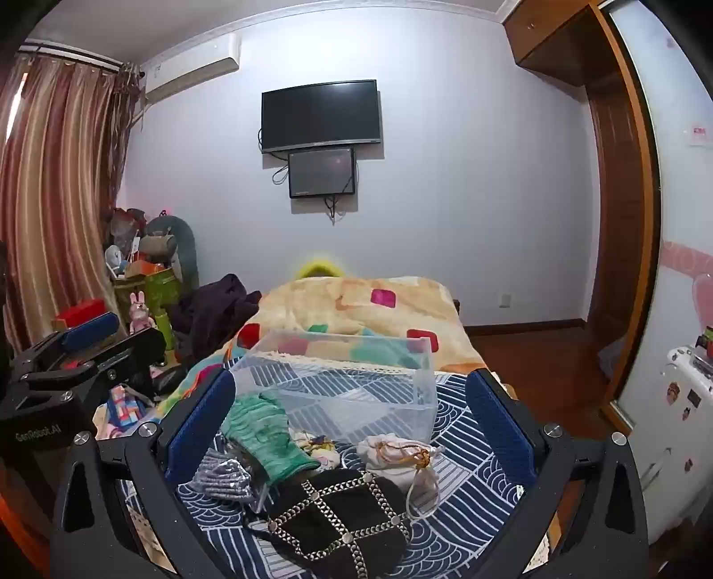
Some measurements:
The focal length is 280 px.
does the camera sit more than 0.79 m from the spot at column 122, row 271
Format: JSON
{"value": true}
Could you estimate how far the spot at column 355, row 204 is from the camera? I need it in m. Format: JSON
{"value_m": 1.60}
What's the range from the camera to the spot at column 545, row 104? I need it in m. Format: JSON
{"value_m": 1.23}
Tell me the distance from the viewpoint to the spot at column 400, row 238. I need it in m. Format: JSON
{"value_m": 1.65}
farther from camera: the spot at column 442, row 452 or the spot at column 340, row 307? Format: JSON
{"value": "spot at column 340, row 307"}
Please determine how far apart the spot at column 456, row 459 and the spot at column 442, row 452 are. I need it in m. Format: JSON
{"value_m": 0.02}
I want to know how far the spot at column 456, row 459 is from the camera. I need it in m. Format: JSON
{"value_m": 0.26}
